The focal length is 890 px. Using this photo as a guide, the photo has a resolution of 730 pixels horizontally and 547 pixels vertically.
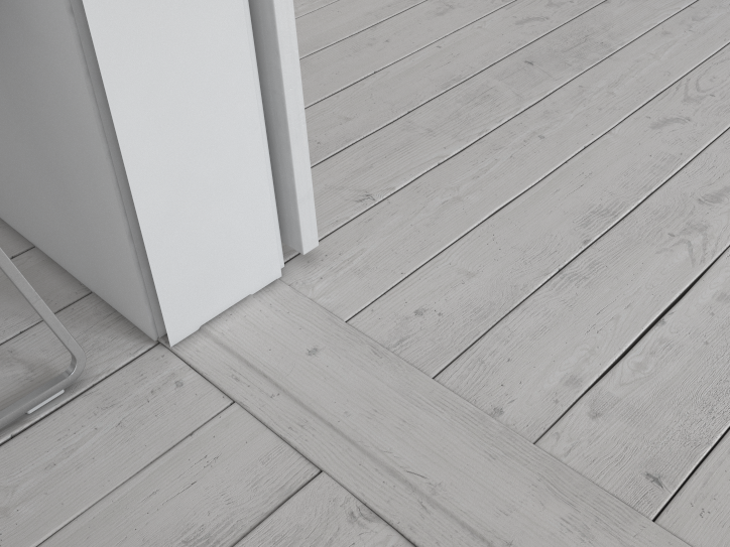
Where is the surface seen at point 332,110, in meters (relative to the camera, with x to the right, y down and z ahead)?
(-0.07, -0.34, 1.83)

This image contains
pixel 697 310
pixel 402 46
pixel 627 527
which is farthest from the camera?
pixel 402 46

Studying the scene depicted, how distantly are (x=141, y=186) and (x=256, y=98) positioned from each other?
20 cm

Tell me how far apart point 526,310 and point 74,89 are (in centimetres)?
70

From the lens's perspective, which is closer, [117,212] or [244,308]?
[117,212]

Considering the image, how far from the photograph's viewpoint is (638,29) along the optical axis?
6.73ft

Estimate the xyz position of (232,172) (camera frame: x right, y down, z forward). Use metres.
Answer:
(-0.18, -0.14, 1.25)

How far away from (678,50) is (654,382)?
104 cm

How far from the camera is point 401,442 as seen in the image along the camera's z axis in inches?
45.4

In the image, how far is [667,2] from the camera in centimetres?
216

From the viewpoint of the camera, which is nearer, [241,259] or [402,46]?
[241,259]

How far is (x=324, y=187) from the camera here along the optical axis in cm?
161

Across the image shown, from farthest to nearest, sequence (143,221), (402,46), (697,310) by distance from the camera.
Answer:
(402,46), (697,310), (143,221)

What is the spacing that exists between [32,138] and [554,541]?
0.88 m

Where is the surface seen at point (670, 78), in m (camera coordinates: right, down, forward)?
(0.65, -0.42, 1.87)

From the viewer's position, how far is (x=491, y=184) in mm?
1593

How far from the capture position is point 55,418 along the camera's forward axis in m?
1.23

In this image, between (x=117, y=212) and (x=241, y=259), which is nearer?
(x=117, y=212)

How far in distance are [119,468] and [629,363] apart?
0.69 metres

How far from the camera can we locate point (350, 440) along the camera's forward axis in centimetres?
116

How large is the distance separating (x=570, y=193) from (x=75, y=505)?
938 millimetres

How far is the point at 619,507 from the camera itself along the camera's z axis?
1064 mm

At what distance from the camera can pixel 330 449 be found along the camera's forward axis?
1157mm
